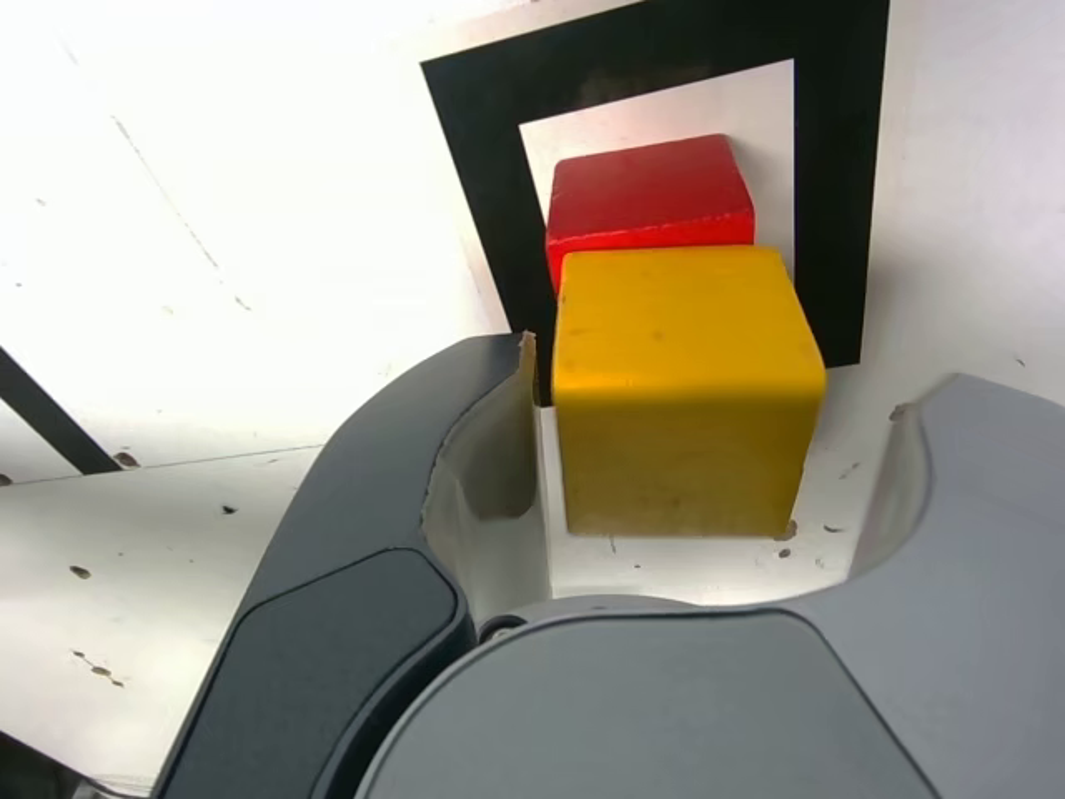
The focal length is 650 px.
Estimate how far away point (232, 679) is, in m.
0.065
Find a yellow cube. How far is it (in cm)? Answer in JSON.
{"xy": [683, 383], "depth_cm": 9.7}
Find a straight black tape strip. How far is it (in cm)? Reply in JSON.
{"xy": [42, 418], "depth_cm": 23.7}
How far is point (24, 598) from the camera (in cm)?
33.3
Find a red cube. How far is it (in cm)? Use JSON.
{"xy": [648, 187], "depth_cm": 13.7}
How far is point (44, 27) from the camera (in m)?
0.147
